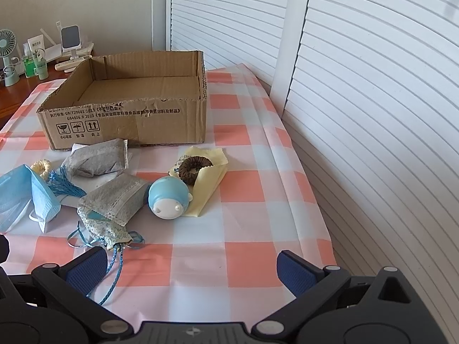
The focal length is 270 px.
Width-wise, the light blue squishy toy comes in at 4.7 cm.
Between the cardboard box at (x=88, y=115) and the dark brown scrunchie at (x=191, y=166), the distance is 16.5 cm.
